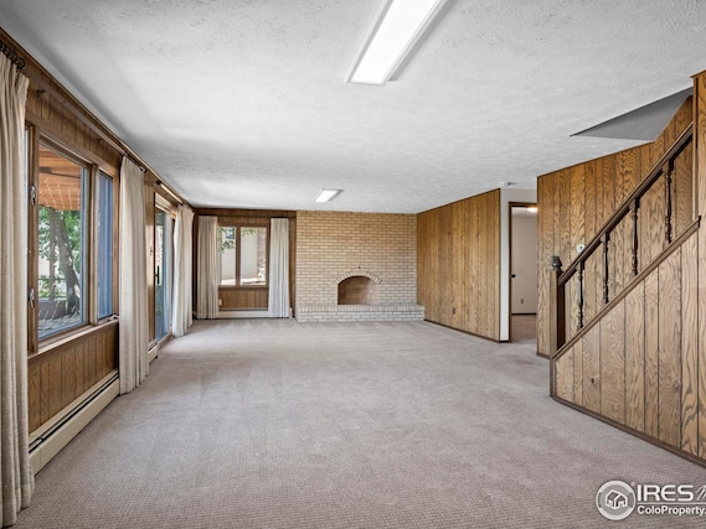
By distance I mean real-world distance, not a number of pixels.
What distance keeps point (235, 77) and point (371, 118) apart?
119 cm

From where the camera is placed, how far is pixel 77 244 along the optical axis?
3897 mm

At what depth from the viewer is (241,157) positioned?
198 inches

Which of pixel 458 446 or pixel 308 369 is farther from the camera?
pixel 308 369

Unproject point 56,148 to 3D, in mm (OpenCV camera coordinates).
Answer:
(-2151, -846, 3354)

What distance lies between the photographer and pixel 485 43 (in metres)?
2.43

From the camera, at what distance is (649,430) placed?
10.5 feet

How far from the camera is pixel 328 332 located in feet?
27.0

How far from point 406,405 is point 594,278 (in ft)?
9.41

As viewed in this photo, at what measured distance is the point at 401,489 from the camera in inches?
98.5

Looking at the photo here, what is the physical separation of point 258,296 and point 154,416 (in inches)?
270

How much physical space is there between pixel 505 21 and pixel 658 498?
2557mm

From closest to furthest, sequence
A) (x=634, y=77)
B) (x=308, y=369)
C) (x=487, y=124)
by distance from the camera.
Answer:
(x=634, y=77)
(x=487, y=124)
(x=308, y=369)

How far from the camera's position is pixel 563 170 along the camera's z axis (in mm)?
5835

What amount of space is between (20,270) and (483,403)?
139 inches

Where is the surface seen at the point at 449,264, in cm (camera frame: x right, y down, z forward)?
(187, 0, 896)

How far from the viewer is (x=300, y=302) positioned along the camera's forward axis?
10276mm

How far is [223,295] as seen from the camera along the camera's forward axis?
10.4 meters

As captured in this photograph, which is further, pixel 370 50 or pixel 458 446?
pixel 458 446

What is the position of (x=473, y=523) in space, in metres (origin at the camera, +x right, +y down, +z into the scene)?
(0.57, 1.22, 2.19)

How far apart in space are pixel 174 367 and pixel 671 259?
5.00m

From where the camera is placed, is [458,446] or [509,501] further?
[458,446]

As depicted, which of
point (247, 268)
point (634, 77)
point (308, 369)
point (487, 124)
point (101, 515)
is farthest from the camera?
point (247, 268)
